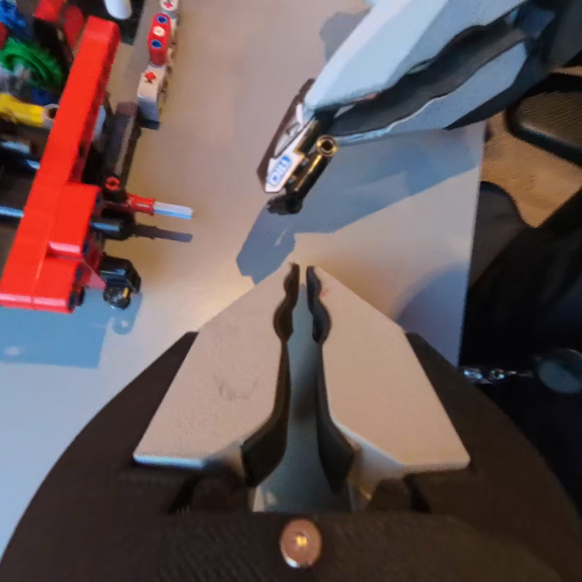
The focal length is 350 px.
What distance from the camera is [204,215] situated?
0.165 metres

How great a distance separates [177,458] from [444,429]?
5.2 cm

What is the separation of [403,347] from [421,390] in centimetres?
1.5

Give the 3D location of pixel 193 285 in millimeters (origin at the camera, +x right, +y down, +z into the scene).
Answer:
(-42, -2, 153)

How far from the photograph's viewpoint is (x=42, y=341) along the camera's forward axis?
0.438ft

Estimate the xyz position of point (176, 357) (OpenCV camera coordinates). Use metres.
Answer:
(-0.028, 0.017, 0.088)

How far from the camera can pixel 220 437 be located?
68 mm

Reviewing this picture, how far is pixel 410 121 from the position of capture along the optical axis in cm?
13.5

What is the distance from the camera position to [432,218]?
196 millimetres

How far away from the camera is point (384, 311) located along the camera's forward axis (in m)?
0.171

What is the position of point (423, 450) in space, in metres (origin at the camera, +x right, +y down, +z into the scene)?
(0.025, 0.031, 0.064)

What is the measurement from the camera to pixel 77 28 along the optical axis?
16.9 cm

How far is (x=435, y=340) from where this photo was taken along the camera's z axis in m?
0.172

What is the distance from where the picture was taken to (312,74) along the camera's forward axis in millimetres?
209
